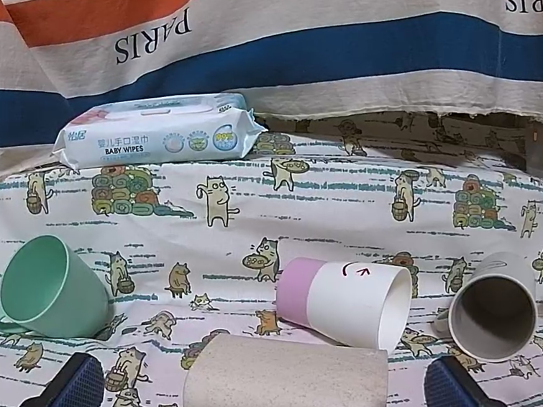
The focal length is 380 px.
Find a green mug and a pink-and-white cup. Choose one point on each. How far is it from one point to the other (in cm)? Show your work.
Green mug: at (71, 292), depth ≈ 31.1 cm
Pink-and-white cup: at (355, 303), depth ≈ 29.6 cm
Difference across the image ≈ 24.4 cm
Depth difference = 31.1 - 29.6 = 1.5 cm
Distance = √(difference across the image² + depth difference²) = √(24.4² + 1.5²) = 24.4 cm
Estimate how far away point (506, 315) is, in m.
0.34
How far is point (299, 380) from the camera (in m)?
0.18
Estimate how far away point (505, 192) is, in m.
0.40
